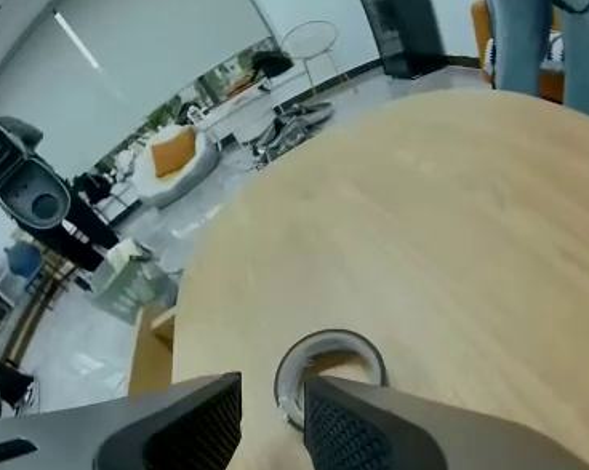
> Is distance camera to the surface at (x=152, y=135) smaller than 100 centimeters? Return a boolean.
False
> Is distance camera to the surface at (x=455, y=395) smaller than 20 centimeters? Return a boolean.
True
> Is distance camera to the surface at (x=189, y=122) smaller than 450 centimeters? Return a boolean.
True
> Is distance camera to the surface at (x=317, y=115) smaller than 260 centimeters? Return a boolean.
True
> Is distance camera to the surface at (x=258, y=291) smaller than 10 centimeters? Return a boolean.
False
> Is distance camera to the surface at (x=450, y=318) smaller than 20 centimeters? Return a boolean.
True
